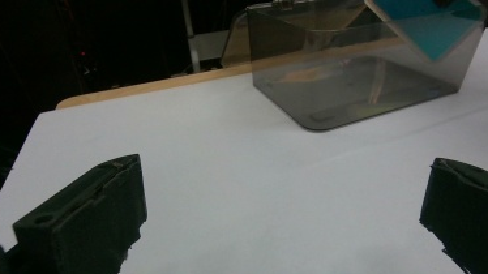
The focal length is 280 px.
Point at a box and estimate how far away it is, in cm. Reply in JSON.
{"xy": [347, 65], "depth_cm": 25.9}
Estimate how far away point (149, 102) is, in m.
0.374
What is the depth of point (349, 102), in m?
0.283
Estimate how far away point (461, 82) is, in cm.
33.9
